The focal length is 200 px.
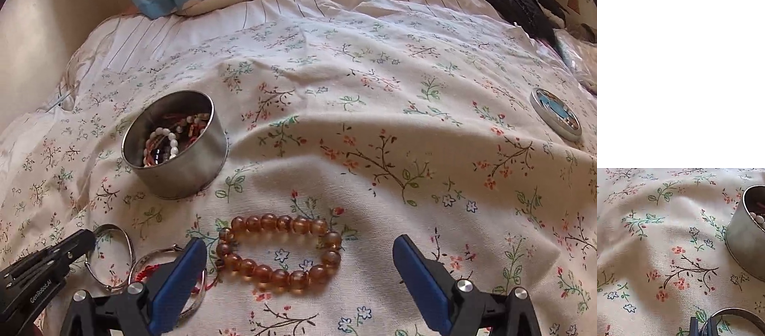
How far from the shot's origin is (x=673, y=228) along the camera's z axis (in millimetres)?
186

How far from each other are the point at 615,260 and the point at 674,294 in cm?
6.7

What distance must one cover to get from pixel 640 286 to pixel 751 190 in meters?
0.15

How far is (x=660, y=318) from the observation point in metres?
0.14

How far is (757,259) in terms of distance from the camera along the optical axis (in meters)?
0.17

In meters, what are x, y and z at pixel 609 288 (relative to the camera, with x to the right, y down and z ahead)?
(-0.062, 0.030, 0.158)

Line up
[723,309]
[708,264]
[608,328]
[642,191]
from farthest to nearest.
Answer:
[642,191] > [708,264] > [723,309] > [608,328]

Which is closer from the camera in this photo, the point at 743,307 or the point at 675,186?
the point at 743,307

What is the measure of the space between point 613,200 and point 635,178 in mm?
67

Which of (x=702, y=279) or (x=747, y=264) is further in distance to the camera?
(x=747, y=264)

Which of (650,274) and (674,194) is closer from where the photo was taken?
(650,274)

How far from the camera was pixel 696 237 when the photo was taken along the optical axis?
188 millimetres

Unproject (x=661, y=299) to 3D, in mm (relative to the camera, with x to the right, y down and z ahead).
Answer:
(-15, 36, 147)

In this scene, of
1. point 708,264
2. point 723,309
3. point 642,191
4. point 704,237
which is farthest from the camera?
point 642,191

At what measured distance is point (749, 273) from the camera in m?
0.18

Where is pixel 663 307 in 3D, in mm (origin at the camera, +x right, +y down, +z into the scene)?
(-13, 41, 144)

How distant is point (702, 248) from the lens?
0.590 feet

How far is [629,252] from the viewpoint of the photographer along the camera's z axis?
0.17 m

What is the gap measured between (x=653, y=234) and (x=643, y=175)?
14.7 cm

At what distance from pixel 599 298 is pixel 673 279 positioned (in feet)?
0.20

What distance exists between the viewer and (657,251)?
0.545 ft

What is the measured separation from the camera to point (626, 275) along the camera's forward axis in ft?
0.55
